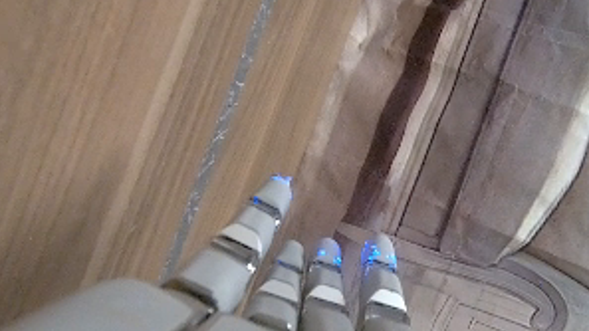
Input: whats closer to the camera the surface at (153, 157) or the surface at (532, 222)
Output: The surface at (153, 157).
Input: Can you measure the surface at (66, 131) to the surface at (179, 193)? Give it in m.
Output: 0.107 meters.
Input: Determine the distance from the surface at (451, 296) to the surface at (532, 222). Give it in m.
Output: 0.133 meters.
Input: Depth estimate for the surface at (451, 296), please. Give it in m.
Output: 0.526 meters.
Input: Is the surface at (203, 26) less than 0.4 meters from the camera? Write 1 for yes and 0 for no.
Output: 1
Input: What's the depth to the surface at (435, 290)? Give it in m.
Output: 0.525 meters.
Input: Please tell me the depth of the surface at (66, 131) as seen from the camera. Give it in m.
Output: 0.196 meters.
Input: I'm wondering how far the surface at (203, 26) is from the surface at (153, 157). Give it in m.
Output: 0.070 meters.
